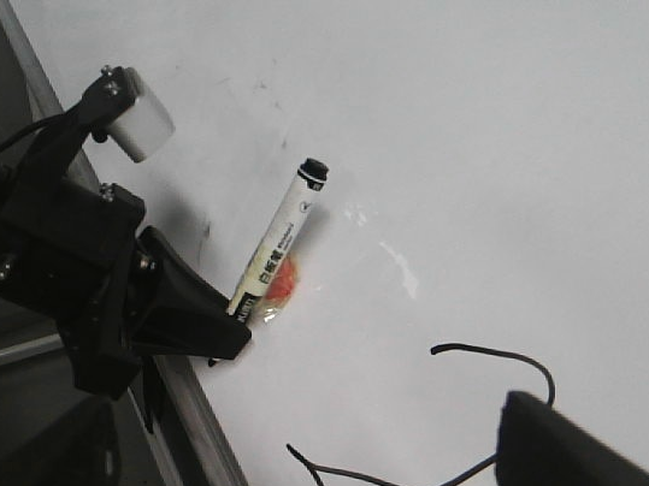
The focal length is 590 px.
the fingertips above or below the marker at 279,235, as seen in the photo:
below
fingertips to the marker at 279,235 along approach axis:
0.20m
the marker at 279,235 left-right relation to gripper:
left
